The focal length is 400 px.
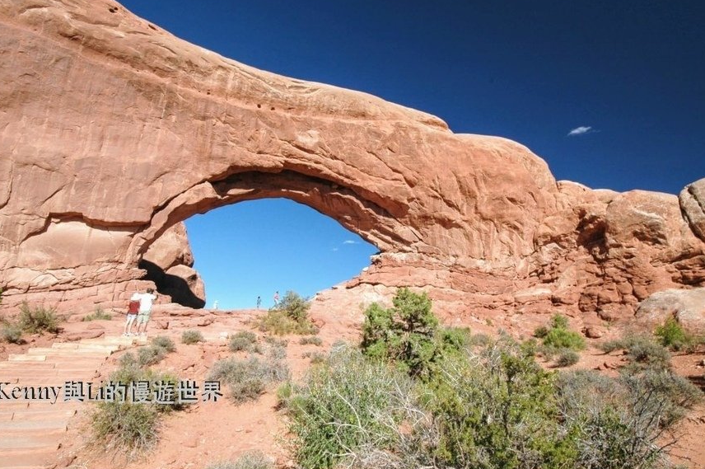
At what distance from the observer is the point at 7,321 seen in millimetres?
11209

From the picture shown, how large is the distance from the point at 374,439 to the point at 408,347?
182 inches

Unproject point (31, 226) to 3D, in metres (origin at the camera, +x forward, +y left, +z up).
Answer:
(13.75, 10.78, 0.31)

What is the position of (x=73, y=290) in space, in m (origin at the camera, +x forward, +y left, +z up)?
(14.03, 9.50, -1.88)

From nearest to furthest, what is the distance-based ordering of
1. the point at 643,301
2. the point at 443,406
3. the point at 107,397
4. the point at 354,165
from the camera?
the point at 443,406 → the point at 107,397 → the point at 643,301 → the point at 354,165

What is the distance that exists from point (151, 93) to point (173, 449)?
13.7 m

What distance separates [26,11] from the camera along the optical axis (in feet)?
45.0

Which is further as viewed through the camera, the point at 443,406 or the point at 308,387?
the point at 308,387

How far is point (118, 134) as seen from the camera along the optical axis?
1493 centimetres

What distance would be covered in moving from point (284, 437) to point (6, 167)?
548 inches

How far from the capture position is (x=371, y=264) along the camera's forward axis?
63.5 ft

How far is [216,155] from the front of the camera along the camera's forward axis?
54.1ft

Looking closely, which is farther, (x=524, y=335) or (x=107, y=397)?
(x=524, y=335)

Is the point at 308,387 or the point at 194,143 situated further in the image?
the point at 194,143

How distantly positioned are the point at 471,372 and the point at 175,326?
1093 centimetres

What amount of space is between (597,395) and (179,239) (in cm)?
3157

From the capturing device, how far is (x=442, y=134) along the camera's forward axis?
727 inches

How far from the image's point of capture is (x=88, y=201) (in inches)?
568

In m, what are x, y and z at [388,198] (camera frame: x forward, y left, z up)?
(18.45, -1.66, 1.70)

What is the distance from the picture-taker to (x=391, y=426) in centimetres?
406

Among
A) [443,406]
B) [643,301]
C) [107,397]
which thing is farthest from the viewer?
[643,301]

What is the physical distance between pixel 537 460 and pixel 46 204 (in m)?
16.2

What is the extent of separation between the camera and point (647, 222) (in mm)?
15493
